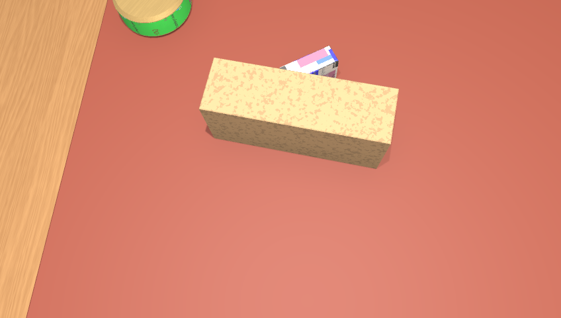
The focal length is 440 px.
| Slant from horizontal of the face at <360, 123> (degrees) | 0 deg |
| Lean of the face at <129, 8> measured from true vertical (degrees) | 90 deg |
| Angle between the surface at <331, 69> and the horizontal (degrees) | 90 deg |
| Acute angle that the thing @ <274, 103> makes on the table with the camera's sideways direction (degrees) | 12 deg |
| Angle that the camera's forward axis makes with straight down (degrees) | 18 deg |
